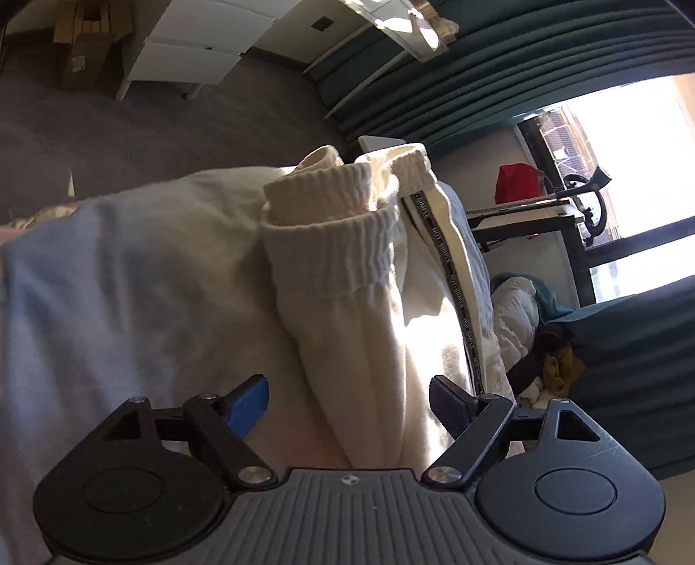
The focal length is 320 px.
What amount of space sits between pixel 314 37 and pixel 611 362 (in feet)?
7.37

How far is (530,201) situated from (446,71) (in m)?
0.77

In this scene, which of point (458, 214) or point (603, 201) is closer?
point (458, 214)

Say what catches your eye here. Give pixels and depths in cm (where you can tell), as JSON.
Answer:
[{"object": "cream sweatpants", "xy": [347, 270]}, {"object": "pale bed cover", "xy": [130, 282], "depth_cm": 12.8}]

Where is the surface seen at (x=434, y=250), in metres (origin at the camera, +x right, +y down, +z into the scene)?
(0.078, -0.046, 0.298)

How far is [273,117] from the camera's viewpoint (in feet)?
3.99

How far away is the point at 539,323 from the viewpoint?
1.22 meters

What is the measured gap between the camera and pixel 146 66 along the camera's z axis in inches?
23.33

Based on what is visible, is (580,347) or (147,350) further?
(580,347)

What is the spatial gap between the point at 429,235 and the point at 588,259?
5.125 ft

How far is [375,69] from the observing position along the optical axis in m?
1.32

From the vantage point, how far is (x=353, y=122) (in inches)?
59.95

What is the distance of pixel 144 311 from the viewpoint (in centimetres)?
13.1

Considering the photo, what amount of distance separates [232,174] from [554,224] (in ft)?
2.70

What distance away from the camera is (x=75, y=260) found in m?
0.11

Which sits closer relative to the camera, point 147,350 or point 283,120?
point 147,350

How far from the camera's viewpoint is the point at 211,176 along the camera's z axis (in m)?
0.19

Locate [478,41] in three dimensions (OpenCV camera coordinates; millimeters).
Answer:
(610, -1242, 1086)
